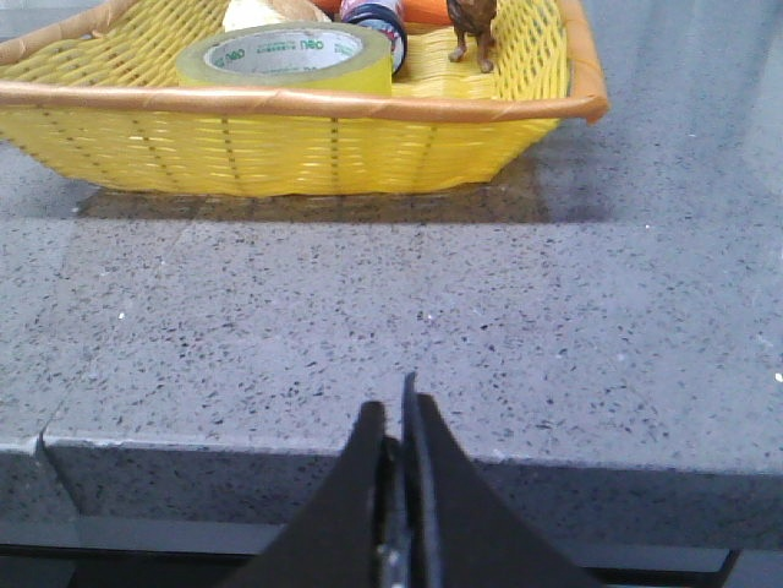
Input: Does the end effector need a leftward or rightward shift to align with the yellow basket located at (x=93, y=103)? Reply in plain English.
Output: The yellow basket located at (x=93, y=103) lies to the gripper's left.
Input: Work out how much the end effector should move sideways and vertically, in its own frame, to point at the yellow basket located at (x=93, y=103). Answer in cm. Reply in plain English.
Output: In gripper coordinates, pointing the fingers straight at the yellow basket located at (x=93, y=103) calls for a shift of 12.8 centimetres left and 5.1 centimetres up.
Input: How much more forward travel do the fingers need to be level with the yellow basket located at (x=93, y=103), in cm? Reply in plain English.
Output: Depth-wise, along the approach, the yellow basket located at (x=93, y=103) lies in front of the fingers by 16.6 centimetres.
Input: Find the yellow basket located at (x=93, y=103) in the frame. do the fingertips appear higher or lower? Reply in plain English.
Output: The fingertips are lower in the frame.
